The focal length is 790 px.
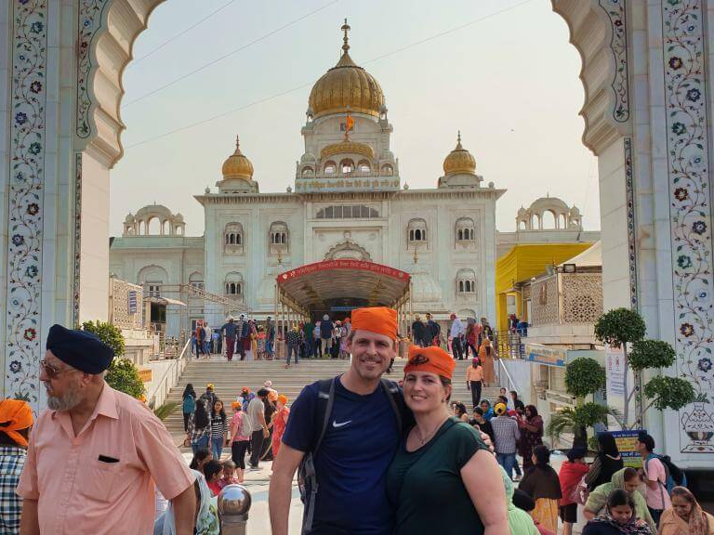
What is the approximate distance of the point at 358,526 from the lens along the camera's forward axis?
286cm

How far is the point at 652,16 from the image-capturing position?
848cm

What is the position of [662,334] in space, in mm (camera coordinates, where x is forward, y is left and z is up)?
(8162, -3083, -682)

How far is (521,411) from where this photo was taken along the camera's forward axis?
11.2 meters

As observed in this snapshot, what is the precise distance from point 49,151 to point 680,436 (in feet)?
23.9

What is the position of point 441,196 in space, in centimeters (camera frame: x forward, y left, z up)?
(4098, -431, 365)

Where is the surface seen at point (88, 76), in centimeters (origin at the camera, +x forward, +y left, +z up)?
(882, 302, 216)

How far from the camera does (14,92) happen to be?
8666mm

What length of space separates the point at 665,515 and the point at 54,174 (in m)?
6.83

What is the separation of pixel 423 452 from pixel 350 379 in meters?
0.41

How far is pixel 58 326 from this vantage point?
2.86 m

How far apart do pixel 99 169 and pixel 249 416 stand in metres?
4.08

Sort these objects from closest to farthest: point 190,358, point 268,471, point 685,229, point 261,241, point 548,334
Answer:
point 685,229, point 268,471, point 548,334, point 190,358, point 261,241

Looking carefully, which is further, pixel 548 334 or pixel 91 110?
pixel 548 334

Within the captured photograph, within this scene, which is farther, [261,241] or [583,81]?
[261,241]

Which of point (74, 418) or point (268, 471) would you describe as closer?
point (74, 418)

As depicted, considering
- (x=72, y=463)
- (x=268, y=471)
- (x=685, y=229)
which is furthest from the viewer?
(x=268, y=471)

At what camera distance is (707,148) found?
8349 mm

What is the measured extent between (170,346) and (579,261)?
11604 mm

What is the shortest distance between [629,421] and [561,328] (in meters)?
6.60

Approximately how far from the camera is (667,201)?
8315 millimetres

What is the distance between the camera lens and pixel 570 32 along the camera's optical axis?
31.5 feet

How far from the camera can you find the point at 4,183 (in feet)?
28.0
